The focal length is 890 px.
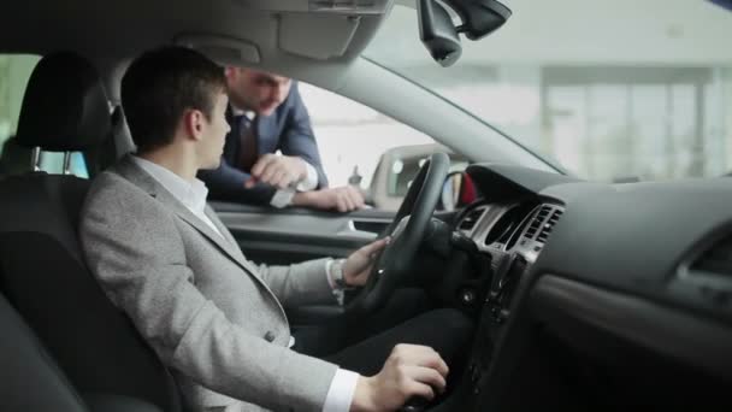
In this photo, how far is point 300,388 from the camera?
55.3 inches

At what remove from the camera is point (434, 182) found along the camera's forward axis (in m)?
1.86

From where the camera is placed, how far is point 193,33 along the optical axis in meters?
2.28

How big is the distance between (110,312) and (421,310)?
0.86 m

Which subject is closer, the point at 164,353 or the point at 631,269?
the point at 631,269

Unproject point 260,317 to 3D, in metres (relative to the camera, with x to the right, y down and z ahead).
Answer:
(-0.20, 0.21, 1.70)

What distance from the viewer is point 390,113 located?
250 cm

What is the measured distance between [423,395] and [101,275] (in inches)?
22.4

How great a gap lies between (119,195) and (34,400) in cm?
38

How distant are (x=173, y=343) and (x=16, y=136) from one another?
0.64m

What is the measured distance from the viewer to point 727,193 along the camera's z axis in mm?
996

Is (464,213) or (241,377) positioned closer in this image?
(241,377)

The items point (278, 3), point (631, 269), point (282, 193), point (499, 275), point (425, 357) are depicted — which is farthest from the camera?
point (282, 193)

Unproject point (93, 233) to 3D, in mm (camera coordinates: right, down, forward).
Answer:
(-465, 46, 1516)

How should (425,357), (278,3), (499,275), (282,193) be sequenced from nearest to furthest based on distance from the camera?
1. (425,357)
2. (499,275)
3. (278,3)
4. (282,193)

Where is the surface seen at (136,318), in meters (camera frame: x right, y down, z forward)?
(-0.38, 0.19, 1.47)

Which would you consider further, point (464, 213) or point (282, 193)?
point (282, 193)

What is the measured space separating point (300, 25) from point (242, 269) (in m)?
0.77

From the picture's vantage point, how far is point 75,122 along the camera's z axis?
177cm

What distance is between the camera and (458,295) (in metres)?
1.91

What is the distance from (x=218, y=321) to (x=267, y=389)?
143 millimetres

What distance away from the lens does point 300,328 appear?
232 centimetres

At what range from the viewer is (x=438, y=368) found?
1402 millimetres
